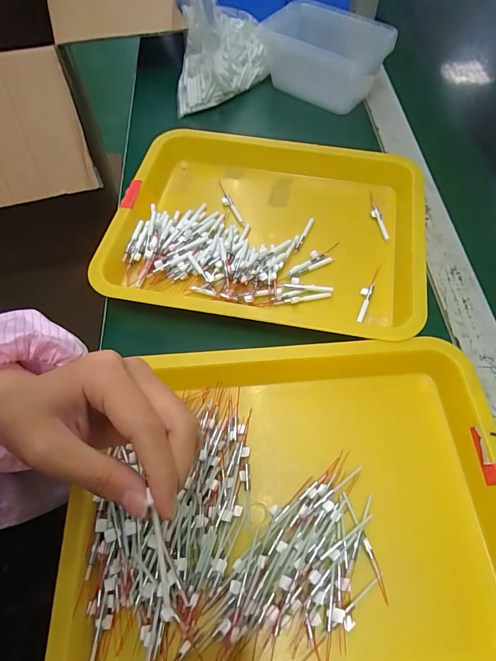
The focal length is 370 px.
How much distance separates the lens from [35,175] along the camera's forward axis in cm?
58.9

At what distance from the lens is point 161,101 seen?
65.1 centimetres

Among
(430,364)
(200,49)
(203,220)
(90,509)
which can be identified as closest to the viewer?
(90,509)

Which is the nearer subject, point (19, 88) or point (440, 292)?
point (440, 292)

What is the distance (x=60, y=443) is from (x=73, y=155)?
527 millimetres

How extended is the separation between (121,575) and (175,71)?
2.362 feet

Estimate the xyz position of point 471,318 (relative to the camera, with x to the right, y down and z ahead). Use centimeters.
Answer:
(23.2, -1.2, 38.0)

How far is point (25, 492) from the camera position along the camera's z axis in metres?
0.296

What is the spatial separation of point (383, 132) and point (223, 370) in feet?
1.572

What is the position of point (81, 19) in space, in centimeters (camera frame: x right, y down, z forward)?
(-36.2, -67.8, 85.2)

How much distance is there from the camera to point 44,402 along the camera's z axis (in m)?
0.182

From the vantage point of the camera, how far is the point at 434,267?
41.0 cm

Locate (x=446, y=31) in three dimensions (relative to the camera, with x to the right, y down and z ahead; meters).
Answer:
(0.531, -0.796, 1.003)

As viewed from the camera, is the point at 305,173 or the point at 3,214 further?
the point at 3,214

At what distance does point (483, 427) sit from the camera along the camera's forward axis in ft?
0.962

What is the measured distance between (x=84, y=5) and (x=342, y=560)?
1114mm

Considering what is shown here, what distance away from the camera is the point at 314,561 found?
0.863 feet

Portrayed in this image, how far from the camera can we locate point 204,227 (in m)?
0.433

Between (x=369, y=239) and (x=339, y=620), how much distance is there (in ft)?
1.185

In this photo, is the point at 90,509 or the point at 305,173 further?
the point at 305,173

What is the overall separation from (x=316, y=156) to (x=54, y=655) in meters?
0.528

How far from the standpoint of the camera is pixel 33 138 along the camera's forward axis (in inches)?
21.93

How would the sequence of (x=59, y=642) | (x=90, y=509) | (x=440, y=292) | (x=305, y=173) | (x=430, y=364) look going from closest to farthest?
(x=59, y=642) < (x=90, y=509) < (x=430, y=364) < (x=440, y=292) < (x=305, y=173)
